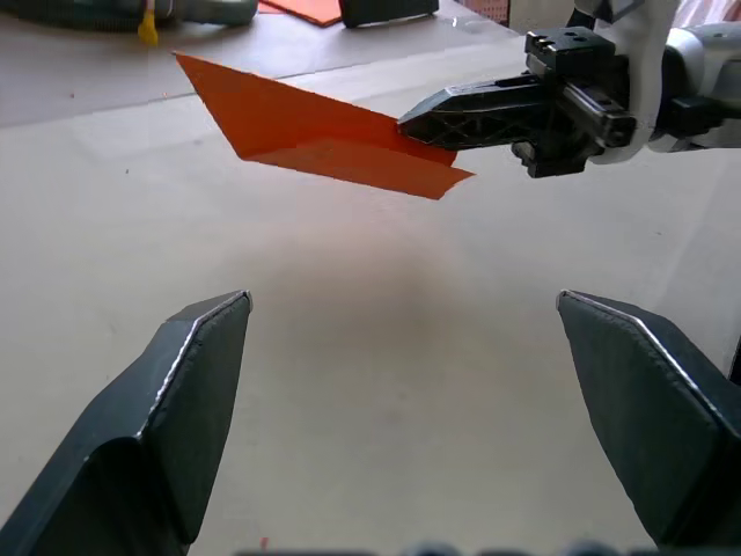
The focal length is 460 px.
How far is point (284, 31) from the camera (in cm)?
46.9
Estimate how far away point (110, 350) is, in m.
0.187
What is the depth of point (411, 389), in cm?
20.6
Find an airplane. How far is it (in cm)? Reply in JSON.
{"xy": [313, 129], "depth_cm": 19.9}
